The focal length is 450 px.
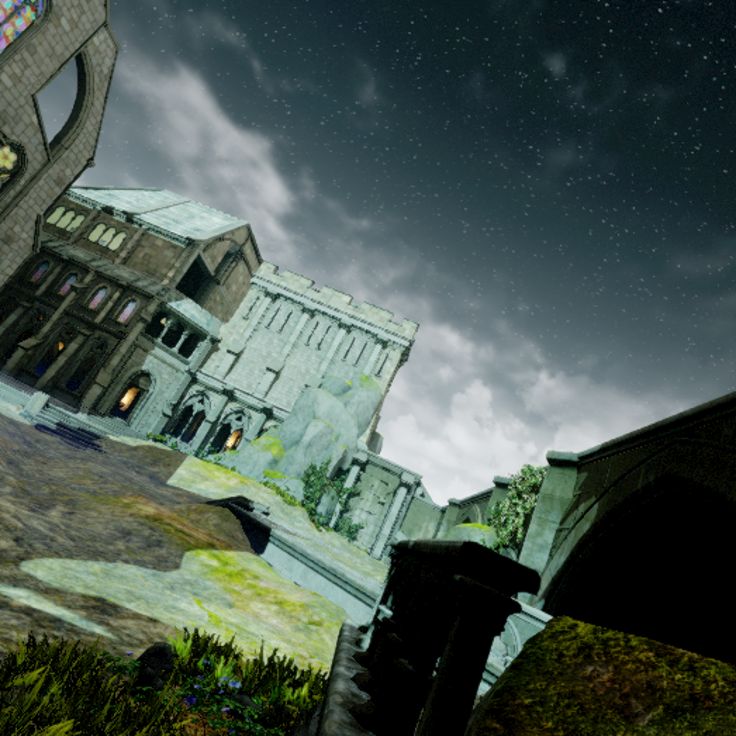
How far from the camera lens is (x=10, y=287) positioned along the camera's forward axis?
3153cm

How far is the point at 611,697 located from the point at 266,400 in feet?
105

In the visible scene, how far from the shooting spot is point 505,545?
1387 centimetres

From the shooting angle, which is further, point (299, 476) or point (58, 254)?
point (58, 254)

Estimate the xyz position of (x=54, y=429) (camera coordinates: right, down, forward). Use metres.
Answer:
(-13.92, 2.76, 19.69)

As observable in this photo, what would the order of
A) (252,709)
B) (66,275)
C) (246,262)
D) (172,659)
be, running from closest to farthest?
(252,709), (172,659), (66,275), (246,262)

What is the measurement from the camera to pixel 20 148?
24.4m

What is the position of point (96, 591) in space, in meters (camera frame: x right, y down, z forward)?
(-3.65, 3.01, 5.94)

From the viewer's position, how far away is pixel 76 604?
527 cm

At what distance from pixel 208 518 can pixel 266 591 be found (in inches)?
199

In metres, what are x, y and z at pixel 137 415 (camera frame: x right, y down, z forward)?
(-16.04, 3.35, 30.93)

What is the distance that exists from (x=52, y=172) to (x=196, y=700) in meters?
32.0

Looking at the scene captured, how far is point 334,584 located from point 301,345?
25.7m

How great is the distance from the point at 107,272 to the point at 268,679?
34312 mm

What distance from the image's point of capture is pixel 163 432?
1256 inches

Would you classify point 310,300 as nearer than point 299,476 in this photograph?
No

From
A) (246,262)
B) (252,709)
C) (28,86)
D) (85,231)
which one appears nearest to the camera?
(252,709)

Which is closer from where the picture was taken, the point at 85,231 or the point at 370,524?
the point at 370,524

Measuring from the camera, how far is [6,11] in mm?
25719

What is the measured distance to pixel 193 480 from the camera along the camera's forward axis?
21.9 m

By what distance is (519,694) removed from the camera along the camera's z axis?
5.15 feet

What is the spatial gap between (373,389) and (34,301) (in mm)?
24592

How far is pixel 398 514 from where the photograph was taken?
29717mm
